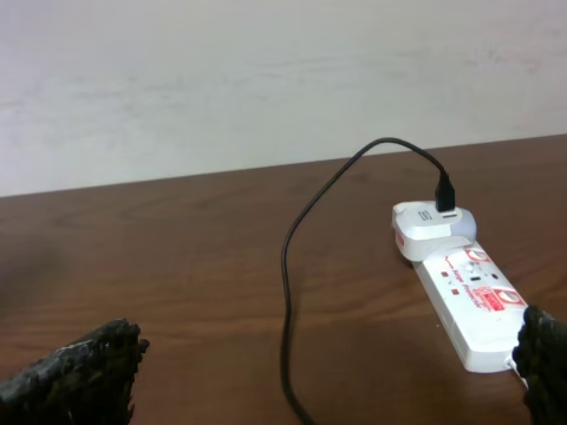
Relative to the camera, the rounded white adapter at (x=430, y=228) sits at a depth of thirty-two centimetres.
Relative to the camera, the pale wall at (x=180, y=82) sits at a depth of fifty-six centimetres.
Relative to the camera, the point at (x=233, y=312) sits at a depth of thirty-five centimetres.
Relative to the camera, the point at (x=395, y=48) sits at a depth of fifty-four centimetres.
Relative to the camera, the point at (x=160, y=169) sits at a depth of sixty-two centimetres.
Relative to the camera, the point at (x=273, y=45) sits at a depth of fifty-four centimetres.
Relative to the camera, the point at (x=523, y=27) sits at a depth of fifty-three centimetres.
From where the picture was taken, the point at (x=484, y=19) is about fifty-two centimetres away.
